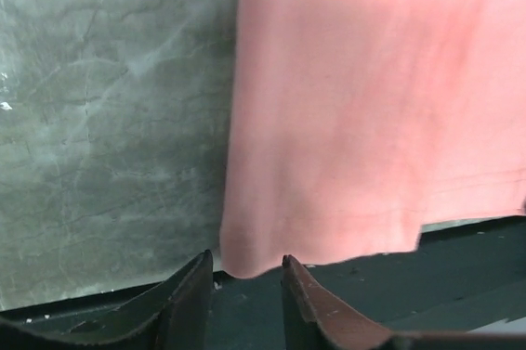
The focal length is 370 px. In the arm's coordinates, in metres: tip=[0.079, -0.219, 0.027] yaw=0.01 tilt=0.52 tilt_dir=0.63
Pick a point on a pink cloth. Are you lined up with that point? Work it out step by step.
Pink cloth: at (393, 113)
Spot straight below the gripper: (237, 248)
Gap right in the picture ~ 0.075 m
Gap up in the picture ~ 0.048 m
Picture right, in the arm's axes = (cos(yaw), sin(yaw)) = (cos(0.01), sin(0.01)) = (1.000, 0.010)
Picture up, in the arm's axes = (-sin(yaw), cos(yaw)) = (-0.010, 1.000)
Move = gap right * picture right + gap up * picture up = 0.075 * (1.000, 0.010) + 0.048 * (-0.010, 1.000) = (0.075, 0.049) m
Target = tip + move = (0.079, -0.219) + (0.075, 0.049) = (0.154, -0.170) m
Distance to move = sqrt(0.075**2 + 0.049**2) = 0.090 m
Lined up (within 0.02 m)? 0.090 >= 0.02, so no
